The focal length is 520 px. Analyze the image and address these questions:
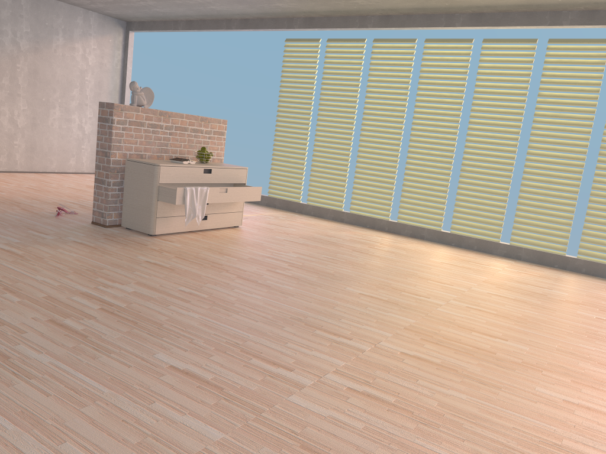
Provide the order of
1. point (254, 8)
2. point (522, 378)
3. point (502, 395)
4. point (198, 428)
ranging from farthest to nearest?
point (254, 8) → point (522, 378) → point (502, 395) → point (198, 428)

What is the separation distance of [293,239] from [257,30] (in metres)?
3.50

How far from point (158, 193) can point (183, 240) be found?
0.45m

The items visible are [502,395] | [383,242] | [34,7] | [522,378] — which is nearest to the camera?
[502,395]

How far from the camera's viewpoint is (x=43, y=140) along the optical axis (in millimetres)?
7683

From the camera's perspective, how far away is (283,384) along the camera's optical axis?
2049mm

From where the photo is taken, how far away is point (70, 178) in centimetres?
759

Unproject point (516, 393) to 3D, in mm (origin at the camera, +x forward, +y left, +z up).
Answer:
(2224, -907, -708)

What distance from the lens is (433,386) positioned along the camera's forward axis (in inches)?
86.3

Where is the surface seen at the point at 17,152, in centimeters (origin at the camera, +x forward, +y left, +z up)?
(740, 403, 105)

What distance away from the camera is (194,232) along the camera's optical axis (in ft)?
15.8

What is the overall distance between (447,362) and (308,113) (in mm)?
4790

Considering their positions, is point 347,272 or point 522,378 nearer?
point 522,378

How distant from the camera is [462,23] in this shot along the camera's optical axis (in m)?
5.57

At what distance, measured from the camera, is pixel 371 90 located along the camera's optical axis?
6243 mm

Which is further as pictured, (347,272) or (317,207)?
(317,207)

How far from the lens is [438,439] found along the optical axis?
70.4 inches

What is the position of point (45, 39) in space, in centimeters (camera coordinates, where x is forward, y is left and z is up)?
(743, 365, 265)

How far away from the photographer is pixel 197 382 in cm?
198

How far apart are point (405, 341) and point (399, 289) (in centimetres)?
103

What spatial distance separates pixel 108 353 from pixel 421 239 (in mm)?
4405

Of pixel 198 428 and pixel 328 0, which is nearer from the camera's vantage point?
pixel 198 428

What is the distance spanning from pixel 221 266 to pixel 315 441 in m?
2.14
